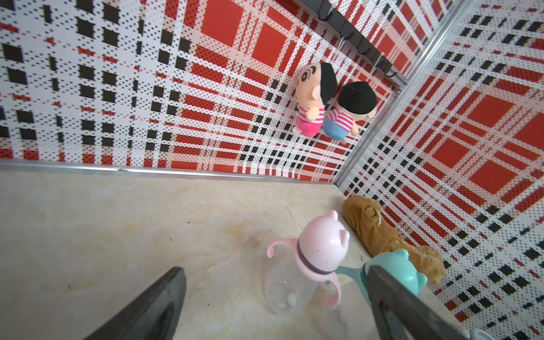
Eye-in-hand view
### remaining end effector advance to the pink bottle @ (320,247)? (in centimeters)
Looks like 12.4 cm.

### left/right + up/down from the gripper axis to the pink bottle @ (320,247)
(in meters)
Go 0.062 m right and 0.118 m down.

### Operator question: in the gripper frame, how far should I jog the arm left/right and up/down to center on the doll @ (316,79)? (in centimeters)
Shift 9.6 cm right and 5.9 cm up.

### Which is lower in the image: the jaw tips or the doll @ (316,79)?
The jaw tips are lower in the image.

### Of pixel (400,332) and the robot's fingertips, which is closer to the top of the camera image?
The robot's fingertips are closer to the top edge than pixel (400,332).

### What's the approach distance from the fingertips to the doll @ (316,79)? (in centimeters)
Roughly 41.6 cm.

